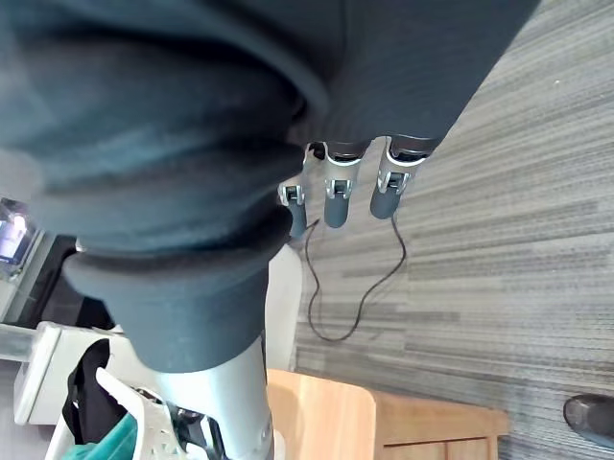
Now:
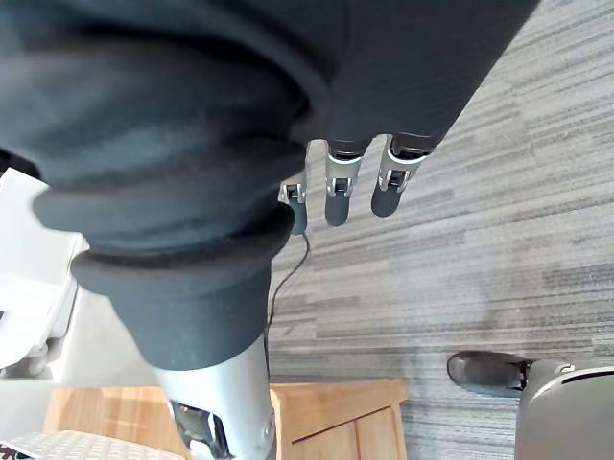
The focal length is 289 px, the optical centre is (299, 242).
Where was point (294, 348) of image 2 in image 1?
[378, 355]
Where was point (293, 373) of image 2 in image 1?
[376, 378]
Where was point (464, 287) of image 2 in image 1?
[600, 320]
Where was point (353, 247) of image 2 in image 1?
[457, 258]
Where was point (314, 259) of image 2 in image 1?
[409, 267]
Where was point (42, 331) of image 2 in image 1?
hidden
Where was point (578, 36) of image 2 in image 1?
out of view
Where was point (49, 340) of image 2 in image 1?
hidden
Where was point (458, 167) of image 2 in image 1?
[604, 175]
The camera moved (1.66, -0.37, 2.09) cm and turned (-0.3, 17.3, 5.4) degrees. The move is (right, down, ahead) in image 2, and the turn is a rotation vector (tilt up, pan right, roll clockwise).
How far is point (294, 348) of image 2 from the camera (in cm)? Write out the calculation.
Same point in image 1: (378, 355)
Lens distortion: small
Corrected for the turn = (378, 355) rotated by (0.3, -17.3, -5.4) degrees = (299, 345)
Disparity in x = 299 - 294 = 5 px, too small to triangulate
Depth by eye ≈ 75.4 cm
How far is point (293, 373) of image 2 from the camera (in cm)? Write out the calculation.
Same point in image 1: (376, 378)
Lens distortion: small
Corrected for the turn = (376, 378) rotated by (0.3, -17.3, -5.4) degrees = (299, 367)
Disparity in x = 299 - 293 = 6 px, too small to triangulate
Depth by eye ≈ 74.1 cm
